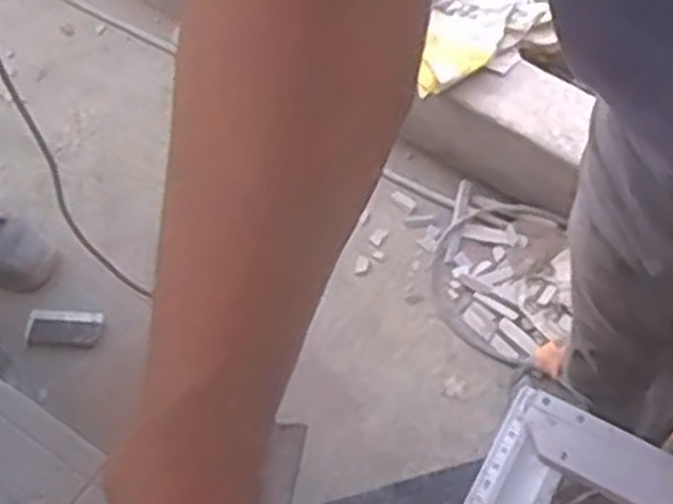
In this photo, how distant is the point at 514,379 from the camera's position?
1.336 m

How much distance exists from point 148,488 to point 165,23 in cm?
154.7

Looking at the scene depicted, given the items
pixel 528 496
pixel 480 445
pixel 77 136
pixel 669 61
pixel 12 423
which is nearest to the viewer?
pixel 669 61

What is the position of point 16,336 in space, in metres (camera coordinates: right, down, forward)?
(-0.481, 0.127, 1.389)

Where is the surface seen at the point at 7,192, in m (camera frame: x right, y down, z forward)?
(-0.541, -0.098, 1.523)

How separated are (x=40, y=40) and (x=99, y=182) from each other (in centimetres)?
40.8

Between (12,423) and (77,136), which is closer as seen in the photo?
(12,423)

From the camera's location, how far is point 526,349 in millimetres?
1357

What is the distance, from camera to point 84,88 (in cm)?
169.2

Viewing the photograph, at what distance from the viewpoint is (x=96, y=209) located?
1524 mm

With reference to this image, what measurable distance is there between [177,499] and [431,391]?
1078 millimetres

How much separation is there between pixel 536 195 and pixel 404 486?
1078 mm

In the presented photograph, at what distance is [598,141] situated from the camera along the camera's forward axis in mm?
564

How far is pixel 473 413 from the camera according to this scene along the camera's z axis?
132.6 cm

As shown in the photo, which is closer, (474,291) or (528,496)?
(528,496)

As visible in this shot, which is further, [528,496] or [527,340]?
[527,340]

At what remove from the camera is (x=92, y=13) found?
177.9cm

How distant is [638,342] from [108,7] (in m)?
1.399

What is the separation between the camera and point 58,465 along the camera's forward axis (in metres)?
0.529

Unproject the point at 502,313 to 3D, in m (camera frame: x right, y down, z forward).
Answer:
(0.260, 0.097, 1.394)

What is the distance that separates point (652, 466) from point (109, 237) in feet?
3.874

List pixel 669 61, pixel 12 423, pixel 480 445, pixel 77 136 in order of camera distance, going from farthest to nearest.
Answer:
pixel 77 136, pixel 480 445, pixel 12 423, pixel 669 61

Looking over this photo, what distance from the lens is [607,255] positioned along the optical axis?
2.033ft
